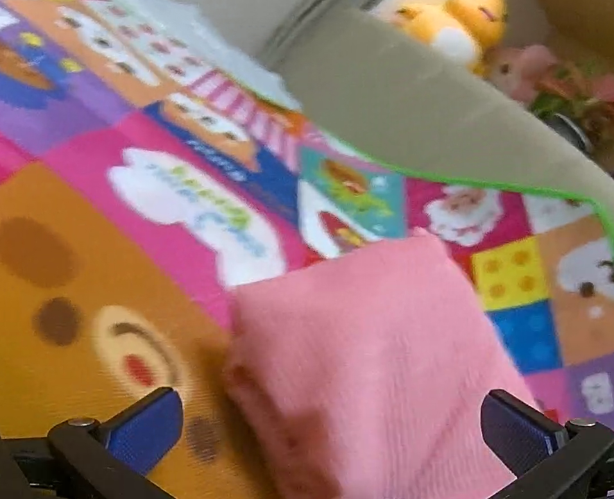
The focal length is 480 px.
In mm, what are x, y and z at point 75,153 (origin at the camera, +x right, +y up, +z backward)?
(-129, 55, -242)

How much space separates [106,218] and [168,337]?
0.227 feet

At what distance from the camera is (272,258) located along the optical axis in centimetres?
35.9

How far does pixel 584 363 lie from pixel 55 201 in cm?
55.0

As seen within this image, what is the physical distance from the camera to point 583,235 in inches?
22.06

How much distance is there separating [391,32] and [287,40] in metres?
0.916

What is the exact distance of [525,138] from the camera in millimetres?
698

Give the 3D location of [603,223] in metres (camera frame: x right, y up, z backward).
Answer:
(0.389, 0.040, -0.546)

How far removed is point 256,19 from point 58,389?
6.893 ft

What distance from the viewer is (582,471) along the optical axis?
68mm

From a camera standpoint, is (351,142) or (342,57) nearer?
(351,142)

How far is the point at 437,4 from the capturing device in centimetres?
129.8

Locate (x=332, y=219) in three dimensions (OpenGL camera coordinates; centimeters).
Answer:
(3.0, 3.6, -57.2)

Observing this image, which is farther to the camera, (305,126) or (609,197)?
(305,126)

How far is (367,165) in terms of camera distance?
821mm

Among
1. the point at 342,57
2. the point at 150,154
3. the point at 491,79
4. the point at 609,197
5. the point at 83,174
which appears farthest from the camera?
the point at 491,79

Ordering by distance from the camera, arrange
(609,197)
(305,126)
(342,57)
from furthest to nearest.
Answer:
(342,57), (305,126), (609,197)

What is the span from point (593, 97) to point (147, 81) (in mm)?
819

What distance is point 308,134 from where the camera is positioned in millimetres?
831

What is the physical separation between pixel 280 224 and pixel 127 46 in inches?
11.79

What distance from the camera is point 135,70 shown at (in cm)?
46.4

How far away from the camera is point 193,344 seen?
0.211 metres

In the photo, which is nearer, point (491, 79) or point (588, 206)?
point (588, 206)
